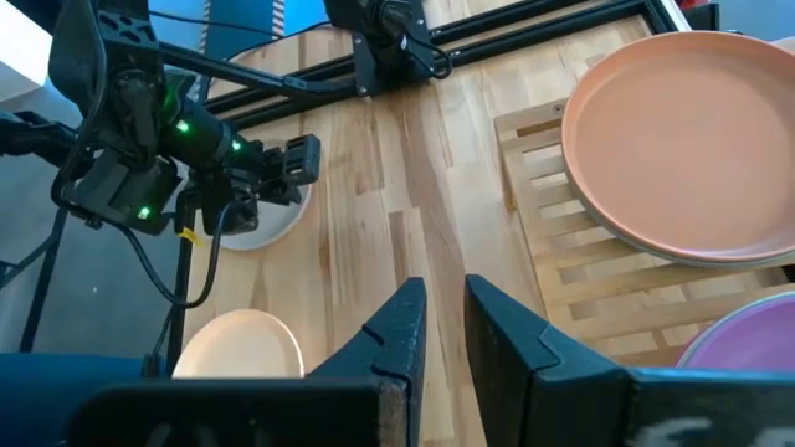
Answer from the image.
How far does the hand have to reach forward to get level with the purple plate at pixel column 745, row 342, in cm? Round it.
9 centimetres
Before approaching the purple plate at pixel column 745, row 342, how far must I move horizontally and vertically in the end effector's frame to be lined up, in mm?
180 millimetres to the right and 83 millimetres down
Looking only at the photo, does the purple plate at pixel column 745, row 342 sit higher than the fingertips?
no
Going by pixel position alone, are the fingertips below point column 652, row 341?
no
